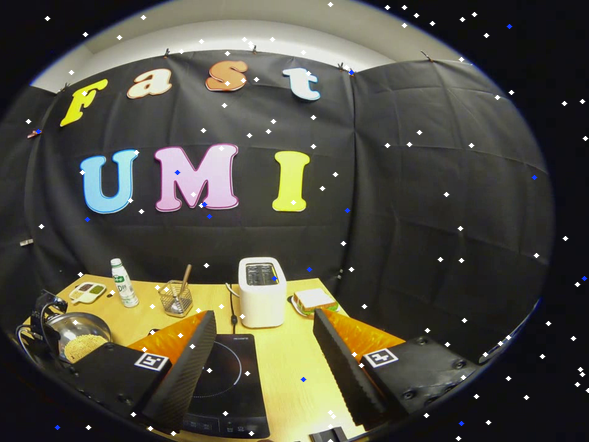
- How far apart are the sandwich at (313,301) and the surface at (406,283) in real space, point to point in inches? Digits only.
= 20.8
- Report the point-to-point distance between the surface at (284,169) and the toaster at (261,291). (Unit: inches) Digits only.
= 24.9
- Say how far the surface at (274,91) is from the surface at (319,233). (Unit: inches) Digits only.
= 34.0
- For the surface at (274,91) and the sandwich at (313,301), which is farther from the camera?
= surface at (274,91)
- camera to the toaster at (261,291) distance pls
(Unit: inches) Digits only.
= 17.8
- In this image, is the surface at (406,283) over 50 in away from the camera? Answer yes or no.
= no
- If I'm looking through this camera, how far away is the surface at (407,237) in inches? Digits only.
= 31.5
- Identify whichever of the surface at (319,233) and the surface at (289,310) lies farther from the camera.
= surface at (319,233)
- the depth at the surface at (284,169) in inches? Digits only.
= 34.5
